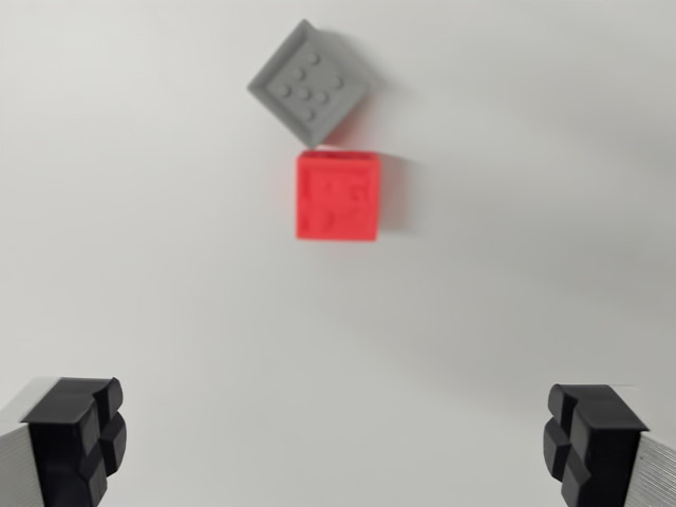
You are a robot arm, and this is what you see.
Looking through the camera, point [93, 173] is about 0.40 m away.
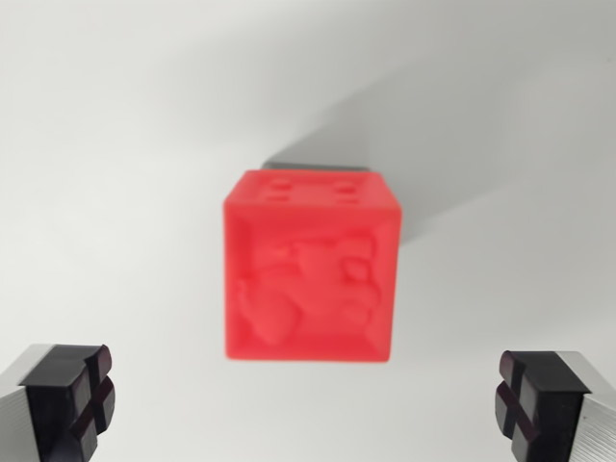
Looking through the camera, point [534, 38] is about 0.23 m away.
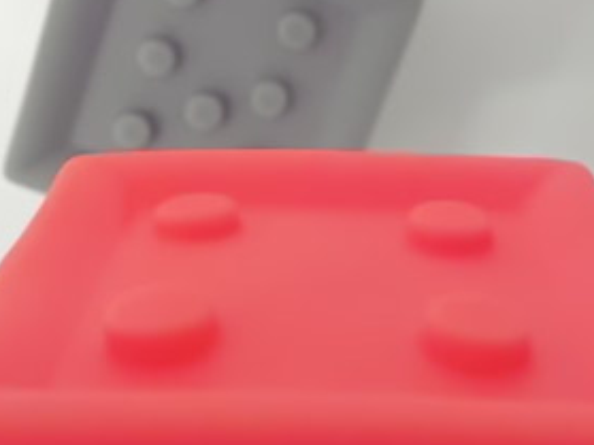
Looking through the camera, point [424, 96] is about 0.23 m away.
